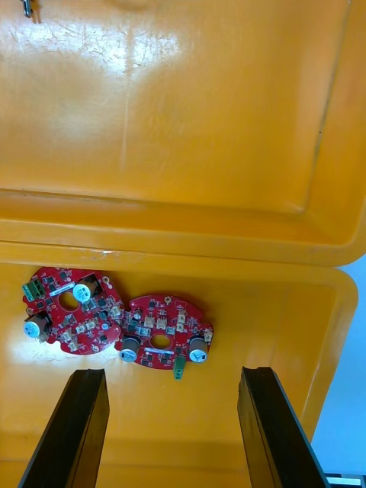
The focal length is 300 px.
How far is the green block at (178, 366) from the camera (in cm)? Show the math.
Real size ~ 2.4 cm
Edge pixels: (176, 379), (181, 355)
Size in pixels = sqrt((181 - 176)**2 + (379 - 355)**2) = 25 px
Depth = focal length * real size / size in pixels = 300 * 2.4 / 25 = 28.8 cm
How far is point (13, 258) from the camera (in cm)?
19.2
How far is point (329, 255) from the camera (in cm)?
19.4
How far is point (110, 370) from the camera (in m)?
0.30
